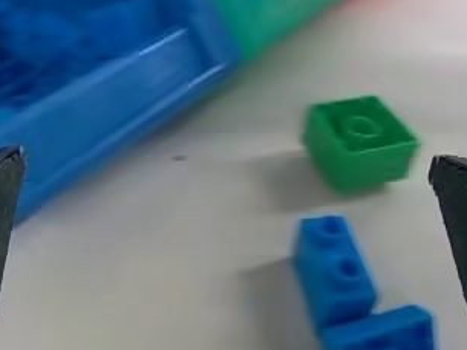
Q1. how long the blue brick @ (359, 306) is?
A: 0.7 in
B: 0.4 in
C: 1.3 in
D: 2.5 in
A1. C

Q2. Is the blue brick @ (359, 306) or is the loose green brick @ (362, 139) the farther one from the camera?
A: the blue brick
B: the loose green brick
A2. B

